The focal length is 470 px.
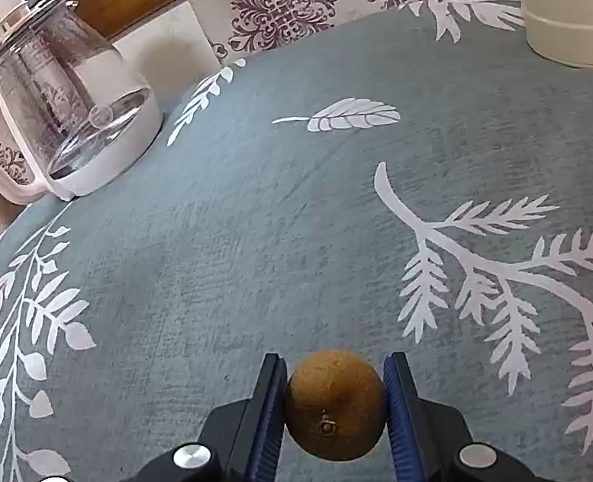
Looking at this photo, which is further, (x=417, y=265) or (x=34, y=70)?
(x=34, y=70)

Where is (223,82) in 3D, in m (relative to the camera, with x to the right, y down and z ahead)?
(-0.079, -0.167, 0.475)

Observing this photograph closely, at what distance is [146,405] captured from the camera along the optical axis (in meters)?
0.199

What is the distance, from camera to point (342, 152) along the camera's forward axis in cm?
26.9

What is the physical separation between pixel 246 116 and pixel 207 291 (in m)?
0.190

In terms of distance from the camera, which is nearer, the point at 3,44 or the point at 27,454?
the point at 27,454

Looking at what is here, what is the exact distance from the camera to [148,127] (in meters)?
0.462

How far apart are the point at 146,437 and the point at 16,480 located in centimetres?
9.8

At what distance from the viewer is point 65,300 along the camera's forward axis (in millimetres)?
303

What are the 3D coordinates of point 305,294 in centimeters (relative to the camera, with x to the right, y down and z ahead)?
(0.4, 2.3, 20.3)

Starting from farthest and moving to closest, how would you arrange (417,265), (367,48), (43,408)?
(367,48) > (43,408) > (417,265)

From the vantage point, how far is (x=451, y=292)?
0.546 ft

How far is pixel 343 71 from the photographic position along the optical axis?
0.361 metres

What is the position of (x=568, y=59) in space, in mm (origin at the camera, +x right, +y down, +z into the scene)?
(169, -116, 244)

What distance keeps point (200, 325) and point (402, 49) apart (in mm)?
264

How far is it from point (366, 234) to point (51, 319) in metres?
0.229

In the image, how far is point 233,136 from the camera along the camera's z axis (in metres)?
0.359

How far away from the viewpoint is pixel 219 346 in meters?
0.205

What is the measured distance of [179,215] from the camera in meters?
0.306

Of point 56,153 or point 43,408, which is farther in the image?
point 56,153

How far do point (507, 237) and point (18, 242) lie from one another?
0.461m

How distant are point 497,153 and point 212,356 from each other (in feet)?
0.536

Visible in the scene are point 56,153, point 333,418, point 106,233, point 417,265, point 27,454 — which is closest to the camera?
point 333,418
